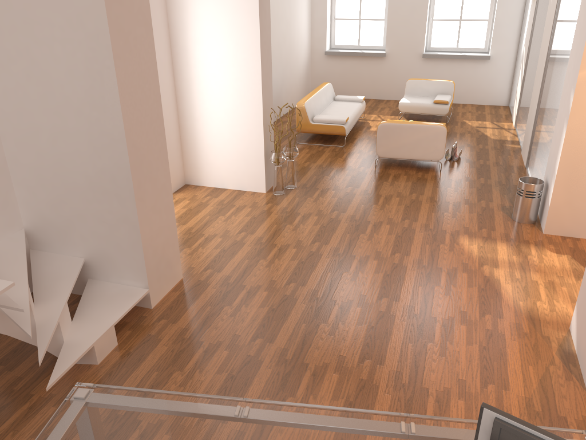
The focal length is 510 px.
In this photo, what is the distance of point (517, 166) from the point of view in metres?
7.14

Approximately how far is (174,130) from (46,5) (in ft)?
9.72

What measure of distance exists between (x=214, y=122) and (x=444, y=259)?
10.3 ft

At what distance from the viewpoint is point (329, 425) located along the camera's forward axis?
205 centimetres

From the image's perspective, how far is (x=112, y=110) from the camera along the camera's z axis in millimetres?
3441

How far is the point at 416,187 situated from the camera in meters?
6.46

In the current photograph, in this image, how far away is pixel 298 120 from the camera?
8.09 m

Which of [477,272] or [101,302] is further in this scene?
[477,272]

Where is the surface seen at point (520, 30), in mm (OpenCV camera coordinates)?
(4460, -3708, 9949)

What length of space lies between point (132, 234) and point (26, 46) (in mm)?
1470

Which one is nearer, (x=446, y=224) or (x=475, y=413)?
(x=475, y=413)

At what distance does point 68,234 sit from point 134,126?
1.12m

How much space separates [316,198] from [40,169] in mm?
3191

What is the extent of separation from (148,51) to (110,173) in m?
0.92

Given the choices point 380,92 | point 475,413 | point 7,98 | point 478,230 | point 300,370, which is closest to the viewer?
point 475,413

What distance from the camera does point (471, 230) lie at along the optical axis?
5.32 metres

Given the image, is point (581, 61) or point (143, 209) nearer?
point (143, 209)

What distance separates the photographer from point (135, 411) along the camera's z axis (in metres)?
2.13

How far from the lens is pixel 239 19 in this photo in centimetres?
555

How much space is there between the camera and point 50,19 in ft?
10.8

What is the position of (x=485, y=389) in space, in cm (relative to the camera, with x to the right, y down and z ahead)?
(123, 108, 325)

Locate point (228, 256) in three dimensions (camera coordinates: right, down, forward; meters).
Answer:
(-0.62, 0.35, 4.87)

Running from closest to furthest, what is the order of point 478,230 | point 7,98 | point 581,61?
point 7,98 → point 581,61 → point 478,230
